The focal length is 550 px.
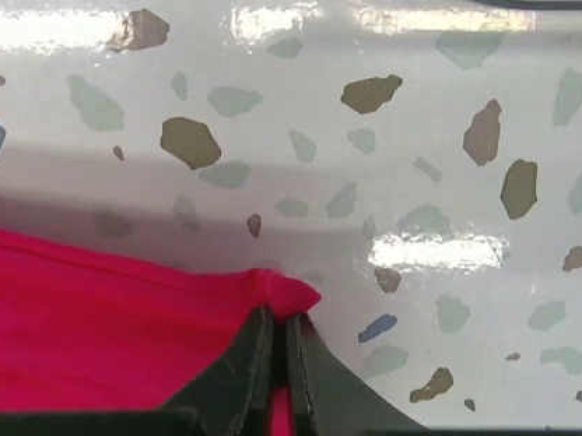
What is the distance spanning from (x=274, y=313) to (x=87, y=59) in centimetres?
10.7

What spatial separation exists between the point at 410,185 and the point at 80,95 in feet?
0.376

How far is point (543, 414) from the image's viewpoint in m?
0.211

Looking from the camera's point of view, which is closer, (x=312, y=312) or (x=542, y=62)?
(x=542, y=62)

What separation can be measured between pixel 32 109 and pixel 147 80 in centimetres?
4.1

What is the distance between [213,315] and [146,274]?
29mm

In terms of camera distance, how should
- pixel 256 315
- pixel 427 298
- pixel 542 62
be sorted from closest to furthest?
pixel 256 315, pixel 542 62, pixel 427 298

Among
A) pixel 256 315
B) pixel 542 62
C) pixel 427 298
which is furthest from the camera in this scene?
pixel 427 298

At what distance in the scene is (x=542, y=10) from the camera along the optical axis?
173 mm

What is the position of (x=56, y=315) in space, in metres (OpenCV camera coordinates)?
(-0.083, 0.034, 0.190)

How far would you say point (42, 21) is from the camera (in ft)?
0.587

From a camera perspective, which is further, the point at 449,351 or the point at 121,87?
the point at 449,351

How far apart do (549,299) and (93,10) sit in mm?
185

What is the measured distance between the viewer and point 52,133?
0.618 ft

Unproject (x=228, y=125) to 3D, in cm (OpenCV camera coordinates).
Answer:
(-2.1, -3.1, 18.6)

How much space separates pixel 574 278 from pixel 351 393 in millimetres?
144

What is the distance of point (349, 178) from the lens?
0.620 ft

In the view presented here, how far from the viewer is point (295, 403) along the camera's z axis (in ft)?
0.261

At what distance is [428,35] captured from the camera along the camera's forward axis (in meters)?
0.176

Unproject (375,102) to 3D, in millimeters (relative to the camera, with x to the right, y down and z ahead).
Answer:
(27, -37, 182)

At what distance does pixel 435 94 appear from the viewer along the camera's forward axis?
0.181 metres

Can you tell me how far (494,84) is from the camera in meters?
0.179

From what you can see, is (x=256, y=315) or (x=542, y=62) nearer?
(x=256, y=315)
